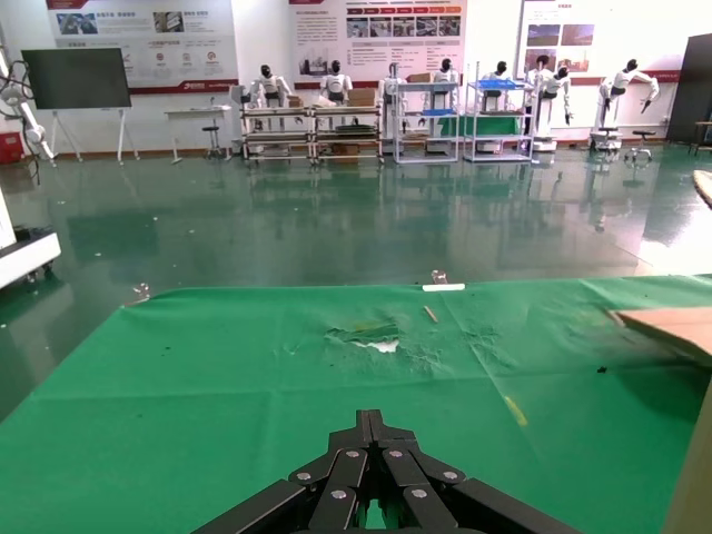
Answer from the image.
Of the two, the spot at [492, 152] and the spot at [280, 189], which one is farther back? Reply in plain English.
That's the spot at [492, 152].

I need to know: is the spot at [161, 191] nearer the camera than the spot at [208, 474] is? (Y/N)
N.

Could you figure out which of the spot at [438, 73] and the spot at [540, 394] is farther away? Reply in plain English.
It would be the spot at [438, 73].

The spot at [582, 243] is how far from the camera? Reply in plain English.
Estimated at 9.2 feet.

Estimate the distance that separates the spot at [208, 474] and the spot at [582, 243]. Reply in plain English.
9.6 feet or so.

